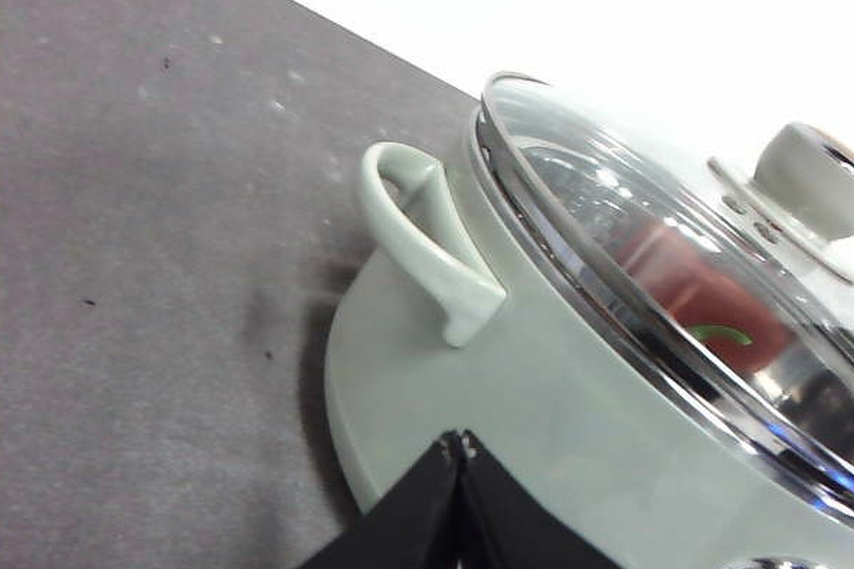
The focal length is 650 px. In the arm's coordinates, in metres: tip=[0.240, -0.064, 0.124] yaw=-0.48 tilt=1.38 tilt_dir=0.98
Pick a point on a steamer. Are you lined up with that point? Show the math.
Steamer: pixel (562, 408)
Where the gripper would land if lowered straight down: below the image
Gap right in the image ≈ 0.040 m
Gap up in the image ≈ 0.047 m
Image right, in the arm's axes = (cos(yaw), sin(yaw)) = (cos(-0.48), sin(-0.48)) = (0.887, -0.462)
Image up, in the arm's axes = (-sin(yaw), cos(yaw)) = (0.462, 0.887)
Move = gap right × image right + gap up × image up = 0.040 × (0.887, -0.462) + 0.047 × (0.462, 0.887) = (0.057, 0.023) m
Target = tip + move = (0.240, -0.064) + (0.057, 0.023) = (0.297, -0.041) m
Length of the move = √(0.057² + 0.023²) = 0.061 m
Lined up (within 0.02 m)? 0.061 ≥ 0.02, so no
